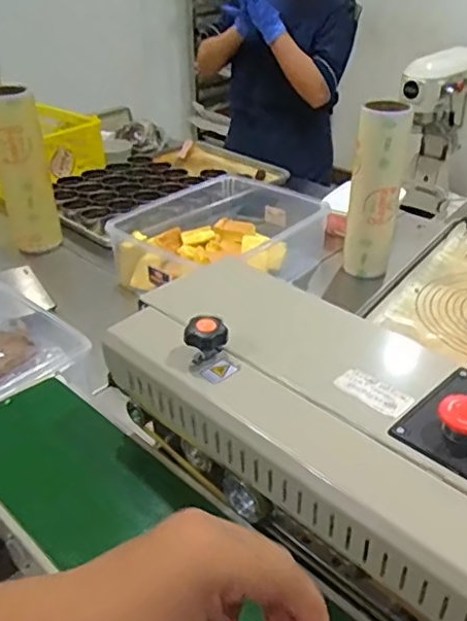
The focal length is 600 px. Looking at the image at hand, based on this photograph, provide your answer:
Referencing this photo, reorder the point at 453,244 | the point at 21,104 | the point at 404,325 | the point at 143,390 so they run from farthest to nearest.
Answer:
the point at 453,244 → the point at 21,104 → the point at 404,325 → the point at 143,390

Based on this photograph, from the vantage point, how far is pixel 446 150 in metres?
2.737

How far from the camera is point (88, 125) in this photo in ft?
5.265

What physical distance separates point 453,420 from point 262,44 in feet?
4.512

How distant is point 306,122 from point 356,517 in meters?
1.402

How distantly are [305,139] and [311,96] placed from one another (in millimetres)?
129

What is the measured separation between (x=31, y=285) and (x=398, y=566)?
949 mm

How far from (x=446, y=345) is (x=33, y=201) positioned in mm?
820

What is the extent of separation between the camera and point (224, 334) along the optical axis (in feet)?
1.720

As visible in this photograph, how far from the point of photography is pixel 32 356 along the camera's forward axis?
0.827m

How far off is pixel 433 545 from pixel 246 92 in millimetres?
1511

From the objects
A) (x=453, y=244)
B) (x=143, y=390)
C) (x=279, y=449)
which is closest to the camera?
(x=279, y=449)

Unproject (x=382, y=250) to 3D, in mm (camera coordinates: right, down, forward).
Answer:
(291, -114, 1174)

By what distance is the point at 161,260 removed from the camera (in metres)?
1.151

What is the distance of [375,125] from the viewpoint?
105.8 cm

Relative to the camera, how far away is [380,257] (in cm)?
118.1

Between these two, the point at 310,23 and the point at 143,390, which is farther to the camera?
the point at 310,23

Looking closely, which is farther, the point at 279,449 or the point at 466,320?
the point at 466,320

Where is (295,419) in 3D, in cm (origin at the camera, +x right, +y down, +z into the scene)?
(4.8, 8.5, 45.9)

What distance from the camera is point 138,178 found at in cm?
150.8

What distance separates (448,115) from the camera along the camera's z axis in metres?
2.509

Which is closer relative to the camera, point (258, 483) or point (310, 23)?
point (258, 483)

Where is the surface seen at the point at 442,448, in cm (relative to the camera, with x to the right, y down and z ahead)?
(15.2, 10.1, 42.8)
